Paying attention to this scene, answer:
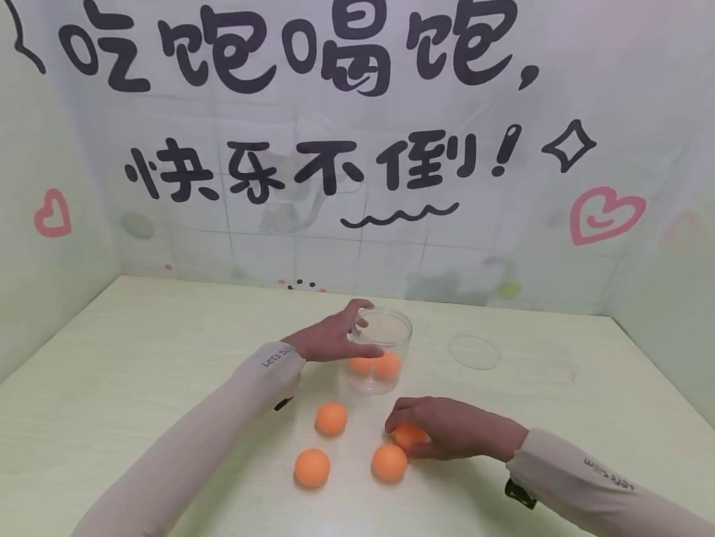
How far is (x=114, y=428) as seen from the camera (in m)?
0.434

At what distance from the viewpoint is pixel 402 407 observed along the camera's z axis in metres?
0.443

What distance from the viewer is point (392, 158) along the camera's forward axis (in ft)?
1.846

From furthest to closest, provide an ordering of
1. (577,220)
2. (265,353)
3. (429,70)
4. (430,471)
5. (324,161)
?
1. (577,220)
2. (324,161)
3. (429,70)
4. (430,471)
5. (265,353)

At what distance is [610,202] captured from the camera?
0.609 meters

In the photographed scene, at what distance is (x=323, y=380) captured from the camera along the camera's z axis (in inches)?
21.04

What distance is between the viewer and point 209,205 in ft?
1.982

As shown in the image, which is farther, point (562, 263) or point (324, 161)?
point (562, 263)

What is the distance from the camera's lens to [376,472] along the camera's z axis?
1.373ft

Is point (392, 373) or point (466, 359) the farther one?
point (466, 359)

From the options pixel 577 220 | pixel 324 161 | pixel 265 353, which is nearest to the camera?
pixel 265 353

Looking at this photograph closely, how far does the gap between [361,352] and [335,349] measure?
35 mm

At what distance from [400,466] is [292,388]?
0.537ft

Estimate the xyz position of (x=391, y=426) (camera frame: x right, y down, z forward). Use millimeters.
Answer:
(42, 221, 455)

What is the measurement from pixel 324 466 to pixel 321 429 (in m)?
0.057

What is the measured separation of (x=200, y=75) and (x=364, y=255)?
0.405 metres

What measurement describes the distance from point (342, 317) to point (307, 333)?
5.6 cm

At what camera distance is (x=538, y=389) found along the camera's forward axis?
1.889 feet

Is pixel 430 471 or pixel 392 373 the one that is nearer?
pixel 430 471

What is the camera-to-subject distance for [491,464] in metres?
0.437

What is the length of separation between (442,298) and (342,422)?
367mm

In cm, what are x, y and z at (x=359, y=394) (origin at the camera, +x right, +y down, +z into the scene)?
(0.3, 20.3, 52.5)

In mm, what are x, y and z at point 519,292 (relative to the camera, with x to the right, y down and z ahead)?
(314, 51, 714)
